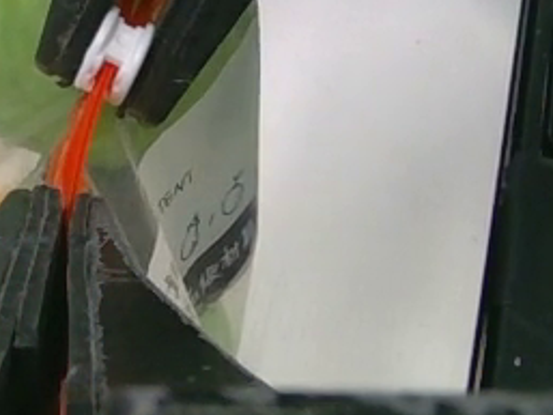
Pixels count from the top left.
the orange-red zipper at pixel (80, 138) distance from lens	0.152 m
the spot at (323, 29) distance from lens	0.503 m
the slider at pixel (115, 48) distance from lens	0.157 m
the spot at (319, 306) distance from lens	0.407 m
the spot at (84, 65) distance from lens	0.158 m
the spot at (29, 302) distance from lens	0.099 m
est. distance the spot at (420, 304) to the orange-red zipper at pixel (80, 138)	0.289 m
